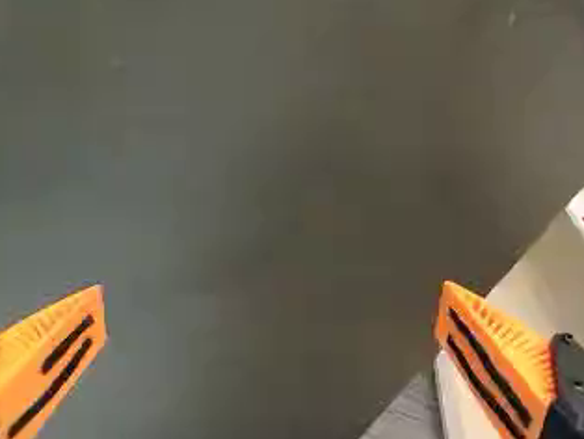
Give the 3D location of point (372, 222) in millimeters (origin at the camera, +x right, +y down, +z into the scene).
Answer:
(51, 1, 291)

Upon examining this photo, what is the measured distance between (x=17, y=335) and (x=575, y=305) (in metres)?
1.05

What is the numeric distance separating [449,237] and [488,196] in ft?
0.13

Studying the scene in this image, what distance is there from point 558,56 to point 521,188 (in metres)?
0.10

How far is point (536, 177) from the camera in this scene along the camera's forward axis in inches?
12.26

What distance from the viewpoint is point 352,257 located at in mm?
311

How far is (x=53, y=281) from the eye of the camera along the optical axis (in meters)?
0.24

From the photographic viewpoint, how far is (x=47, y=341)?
0.14 metres

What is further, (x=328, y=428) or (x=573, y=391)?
(x=328, y=428)

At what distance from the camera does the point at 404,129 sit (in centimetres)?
24.4

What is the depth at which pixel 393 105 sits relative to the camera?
230 mm

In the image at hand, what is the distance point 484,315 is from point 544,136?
17.6cm

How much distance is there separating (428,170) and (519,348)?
0.15 metres

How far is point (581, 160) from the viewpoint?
315 millimetres

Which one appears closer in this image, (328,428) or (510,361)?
(510,361)

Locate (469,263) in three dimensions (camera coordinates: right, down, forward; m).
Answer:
(0.139, 0.034, 0.363)

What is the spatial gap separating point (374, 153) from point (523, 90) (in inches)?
3.55

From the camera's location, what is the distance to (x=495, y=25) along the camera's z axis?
216 mm

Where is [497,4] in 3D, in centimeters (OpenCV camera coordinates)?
(9.6, -10.1, 20.9)

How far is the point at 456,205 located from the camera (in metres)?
0.31
